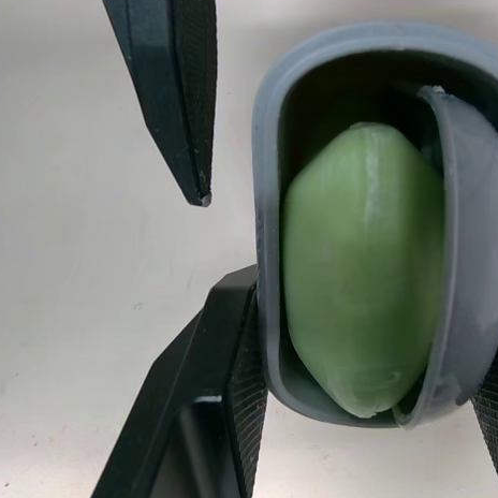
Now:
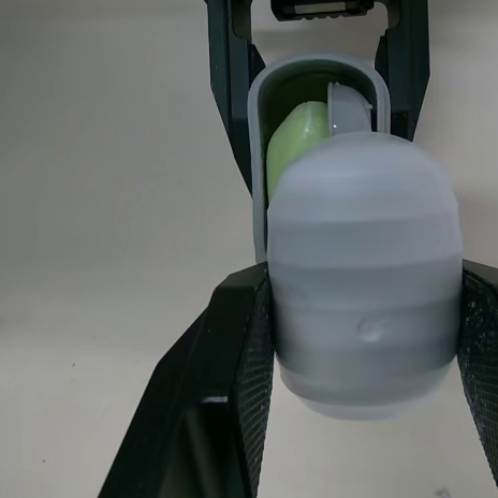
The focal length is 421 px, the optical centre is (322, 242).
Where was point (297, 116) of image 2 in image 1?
moved
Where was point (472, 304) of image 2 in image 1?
on the gripper
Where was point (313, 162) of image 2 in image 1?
moved
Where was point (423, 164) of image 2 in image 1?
moved
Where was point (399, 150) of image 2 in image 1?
moved
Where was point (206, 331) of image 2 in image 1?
on the gripper
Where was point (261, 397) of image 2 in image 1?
on the gripper
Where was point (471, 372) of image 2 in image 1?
on the gripper
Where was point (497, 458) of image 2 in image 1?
on the gripper
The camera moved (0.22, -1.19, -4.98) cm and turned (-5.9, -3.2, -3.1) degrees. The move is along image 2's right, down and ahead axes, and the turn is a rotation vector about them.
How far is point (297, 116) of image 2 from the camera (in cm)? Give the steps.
In image 1: it moved, so can't triangulate
Depth by eye ~ 11.6 cm
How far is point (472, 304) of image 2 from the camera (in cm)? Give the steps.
In image 1: it moves with the camera, so can't triangulate
Depth by eye ~ 8.2 cm
